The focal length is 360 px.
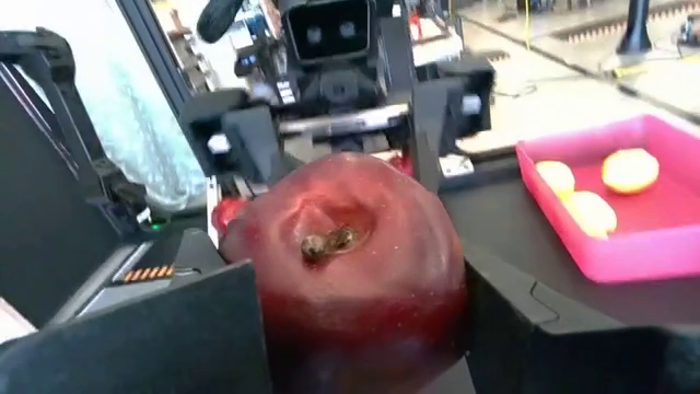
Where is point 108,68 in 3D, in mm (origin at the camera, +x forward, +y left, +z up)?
(2193, 1492, 798)

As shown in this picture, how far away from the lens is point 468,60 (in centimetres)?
23.0

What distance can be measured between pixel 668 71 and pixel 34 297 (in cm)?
448.4

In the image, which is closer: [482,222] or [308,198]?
[308,198]

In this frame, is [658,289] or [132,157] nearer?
[658,289]

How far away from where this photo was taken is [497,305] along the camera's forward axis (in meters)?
0.077

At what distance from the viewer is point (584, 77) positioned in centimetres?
309.3

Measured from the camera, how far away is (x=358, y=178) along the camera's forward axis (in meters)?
0.098

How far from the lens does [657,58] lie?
9.771ft

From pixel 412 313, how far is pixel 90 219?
2784 millimetres

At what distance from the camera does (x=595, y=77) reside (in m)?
3.029

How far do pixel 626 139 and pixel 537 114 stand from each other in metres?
2.388

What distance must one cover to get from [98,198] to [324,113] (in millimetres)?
656

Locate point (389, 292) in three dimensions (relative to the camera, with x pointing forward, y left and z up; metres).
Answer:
(0.080, -0.009, -0.021)

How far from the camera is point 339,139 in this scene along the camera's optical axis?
23.0 centimetres

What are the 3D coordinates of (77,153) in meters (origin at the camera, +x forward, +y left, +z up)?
(0.649, 0.500, 0.080)

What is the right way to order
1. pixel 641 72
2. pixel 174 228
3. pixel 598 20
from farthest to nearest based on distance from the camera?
1. pixel 598 20
2. pixel 641 72
3. pixel 174 228

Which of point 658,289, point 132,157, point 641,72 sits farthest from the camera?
point 641,72

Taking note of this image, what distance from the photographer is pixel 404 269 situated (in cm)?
8.3

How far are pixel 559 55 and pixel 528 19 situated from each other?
1.070 meters

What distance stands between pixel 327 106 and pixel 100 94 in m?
2.572

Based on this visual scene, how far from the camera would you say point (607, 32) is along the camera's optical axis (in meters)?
3.675

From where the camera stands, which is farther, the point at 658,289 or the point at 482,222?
the point at 482,222
